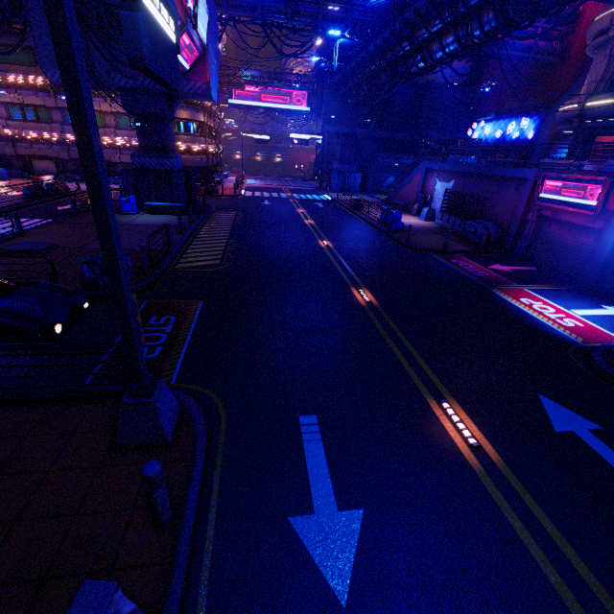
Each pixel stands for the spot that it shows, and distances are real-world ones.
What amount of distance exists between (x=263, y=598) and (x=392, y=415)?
3750mm

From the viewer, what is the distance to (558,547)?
4.33 metres

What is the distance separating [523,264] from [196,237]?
1861cm

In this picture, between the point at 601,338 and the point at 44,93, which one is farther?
the point at 44,93

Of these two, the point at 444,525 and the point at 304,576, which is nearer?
the point at 304,576

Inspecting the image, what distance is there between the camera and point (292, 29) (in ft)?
87.2

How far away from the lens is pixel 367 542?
4219 mm

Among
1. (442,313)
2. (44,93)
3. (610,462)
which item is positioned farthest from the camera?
(44,93)

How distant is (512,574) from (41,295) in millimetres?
10584

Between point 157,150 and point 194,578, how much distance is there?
961 inches

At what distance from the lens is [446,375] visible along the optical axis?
7684mm

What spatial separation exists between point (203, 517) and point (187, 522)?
0.30 m

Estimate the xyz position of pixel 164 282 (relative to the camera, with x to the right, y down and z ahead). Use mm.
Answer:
(-5377, -923, 11586)

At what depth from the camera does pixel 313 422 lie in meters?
6.04

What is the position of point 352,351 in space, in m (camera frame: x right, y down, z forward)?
(1.24, 1.21, 8.34)

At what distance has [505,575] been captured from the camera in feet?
13.1

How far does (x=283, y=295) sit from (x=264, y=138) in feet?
177

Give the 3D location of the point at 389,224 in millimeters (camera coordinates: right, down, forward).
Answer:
(5981, -5912, 22125)

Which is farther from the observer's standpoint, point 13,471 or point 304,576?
point 13,471

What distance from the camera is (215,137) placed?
4953 cm

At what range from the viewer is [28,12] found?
17.6 m

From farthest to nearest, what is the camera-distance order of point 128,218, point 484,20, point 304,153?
point 304,153, point 128,218, point 484,20

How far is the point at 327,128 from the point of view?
39000mm
